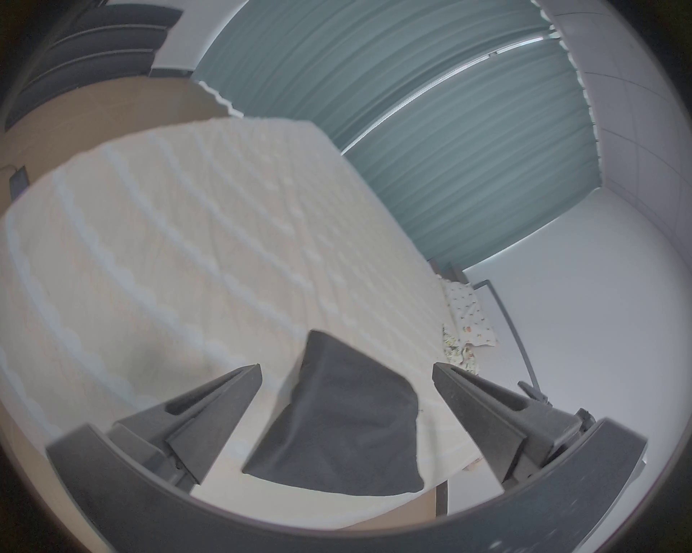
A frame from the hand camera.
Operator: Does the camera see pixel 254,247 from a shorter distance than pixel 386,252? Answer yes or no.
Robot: Yes.
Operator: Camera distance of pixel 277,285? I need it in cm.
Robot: Estimated at 25.0 cm.
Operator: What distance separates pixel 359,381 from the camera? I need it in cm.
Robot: That's 25.0 cm.
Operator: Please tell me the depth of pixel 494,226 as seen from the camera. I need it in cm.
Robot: The depth is 155.6 cm.
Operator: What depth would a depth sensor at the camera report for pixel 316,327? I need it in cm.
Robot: The camera is 26.9 cm from pixel 316,327.
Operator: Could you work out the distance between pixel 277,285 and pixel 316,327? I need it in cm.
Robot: Estimated: 8.3 cm.
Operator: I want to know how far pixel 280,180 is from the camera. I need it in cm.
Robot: The camera is 36.8 cm from pixel 280,180.
